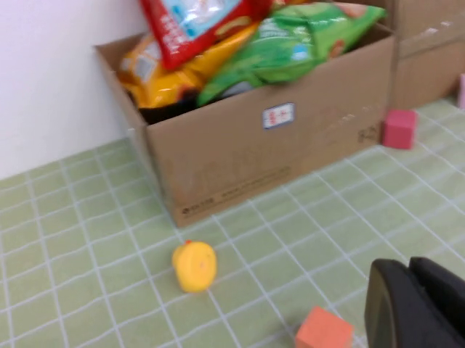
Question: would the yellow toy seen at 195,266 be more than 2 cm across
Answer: Yes.

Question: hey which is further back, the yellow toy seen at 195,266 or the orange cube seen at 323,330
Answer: The yellow toy is deeper.

